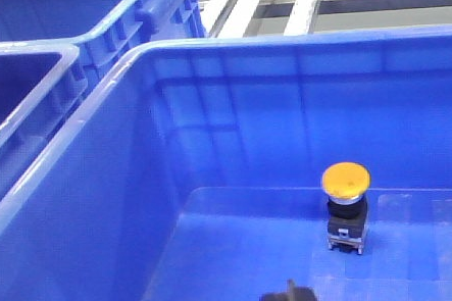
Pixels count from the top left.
Query: The yellow button: how wide?
Result: roughly 3.8 cm
Query: The yellow button and the metal bar at 235,29: which of them is farther from the lens?
Result: the metal bar
